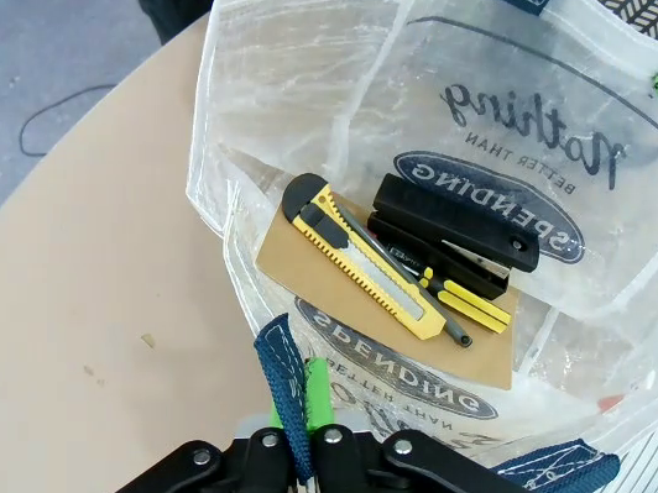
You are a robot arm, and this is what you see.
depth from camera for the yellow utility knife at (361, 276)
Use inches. 8.5 in
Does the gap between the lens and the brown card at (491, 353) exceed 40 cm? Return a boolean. false
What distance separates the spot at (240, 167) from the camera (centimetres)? 22.6 cm
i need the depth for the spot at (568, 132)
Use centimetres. 17.3 cm
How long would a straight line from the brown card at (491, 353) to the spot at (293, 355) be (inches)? 5.5 in
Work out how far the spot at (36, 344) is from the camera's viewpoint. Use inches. 12.6 in
